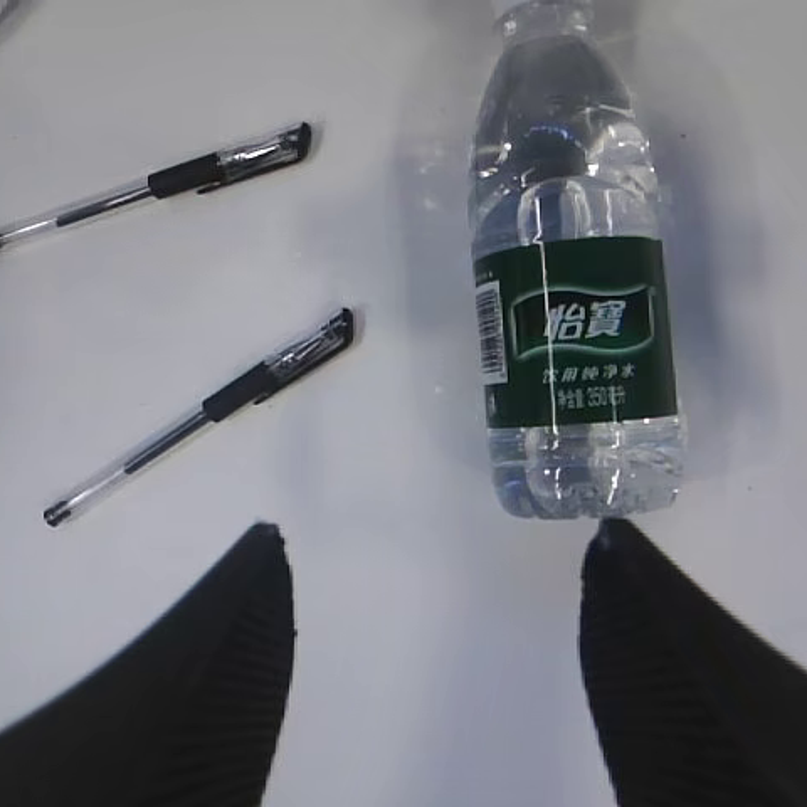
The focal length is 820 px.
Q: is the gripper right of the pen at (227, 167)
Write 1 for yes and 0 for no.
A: 1
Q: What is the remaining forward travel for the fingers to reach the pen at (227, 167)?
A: 0.224 meters along the approach axis.
